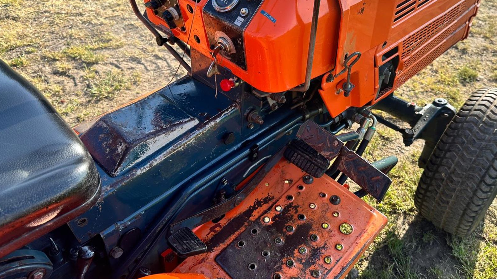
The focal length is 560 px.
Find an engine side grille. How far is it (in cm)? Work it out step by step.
Pixel: (433, 40)
Edge pixels: (395, 85), (474, 2)
Size in the image = √((474 - 395)² + (85 - 2)²) = 115 px
Actual size ≈ 32.0 cm
Depth = focal length × actual size / size in the image = 560 × 32.0 / 115 = 155.8 cm
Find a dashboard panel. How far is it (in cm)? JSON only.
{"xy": [237, 5], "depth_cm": 112.3}
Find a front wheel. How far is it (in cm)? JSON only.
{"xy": [474, 159], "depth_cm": 146.9}
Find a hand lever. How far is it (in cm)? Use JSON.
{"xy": [315, 12], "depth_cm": 105.7}
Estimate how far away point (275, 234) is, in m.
1.318
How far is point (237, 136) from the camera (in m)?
1.314
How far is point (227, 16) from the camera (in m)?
1.127
